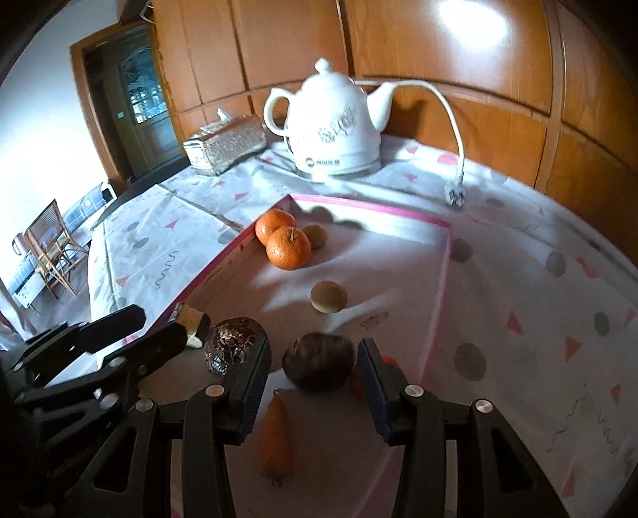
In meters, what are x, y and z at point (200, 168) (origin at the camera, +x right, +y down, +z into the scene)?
(-0.261, -0.252, 0.482)

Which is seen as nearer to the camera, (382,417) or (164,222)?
(382,417)

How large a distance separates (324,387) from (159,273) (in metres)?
0.240

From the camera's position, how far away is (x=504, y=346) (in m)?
0.142

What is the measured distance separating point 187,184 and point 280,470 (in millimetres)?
556

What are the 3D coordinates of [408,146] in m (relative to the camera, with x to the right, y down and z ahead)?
(0.163, -0.226, 0.357)

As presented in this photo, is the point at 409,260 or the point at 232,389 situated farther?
the point at 409,260

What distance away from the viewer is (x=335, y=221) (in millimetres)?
265

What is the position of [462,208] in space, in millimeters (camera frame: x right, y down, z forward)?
(191, -89, 266)

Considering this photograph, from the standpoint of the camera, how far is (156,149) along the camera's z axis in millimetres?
2926

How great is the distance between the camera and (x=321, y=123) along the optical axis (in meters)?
0.292

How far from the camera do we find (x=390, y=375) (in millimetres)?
86

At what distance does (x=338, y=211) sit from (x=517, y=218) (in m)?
0.252

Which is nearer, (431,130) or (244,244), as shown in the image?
(244,244)

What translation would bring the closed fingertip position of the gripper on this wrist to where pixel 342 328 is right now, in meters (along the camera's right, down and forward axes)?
(0.020, 0.000, 0.046)

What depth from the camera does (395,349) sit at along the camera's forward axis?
0.157 meters

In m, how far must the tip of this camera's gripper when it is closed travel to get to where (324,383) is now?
0.026

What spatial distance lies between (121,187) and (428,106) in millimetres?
2522

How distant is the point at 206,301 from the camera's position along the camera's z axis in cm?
20.4

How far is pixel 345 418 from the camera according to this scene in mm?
130

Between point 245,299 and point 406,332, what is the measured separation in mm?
134

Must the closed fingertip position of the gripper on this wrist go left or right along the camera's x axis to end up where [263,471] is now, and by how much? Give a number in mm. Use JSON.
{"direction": "left", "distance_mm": 28}

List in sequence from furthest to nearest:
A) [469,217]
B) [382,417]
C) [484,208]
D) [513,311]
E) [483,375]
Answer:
[484,208]
[469,217]
[513,311]
[483,375]
[382,417]

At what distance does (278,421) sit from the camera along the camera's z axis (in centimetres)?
12.5

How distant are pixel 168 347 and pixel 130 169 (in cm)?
423.4

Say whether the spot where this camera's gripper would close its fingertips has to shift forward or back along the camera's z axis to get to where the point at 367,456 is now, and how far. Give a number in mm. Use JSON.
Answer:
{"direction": "back", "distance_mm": 18}

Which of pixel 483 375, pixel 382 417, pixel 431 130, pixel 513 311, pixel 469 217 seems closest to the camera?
pixel 382 417
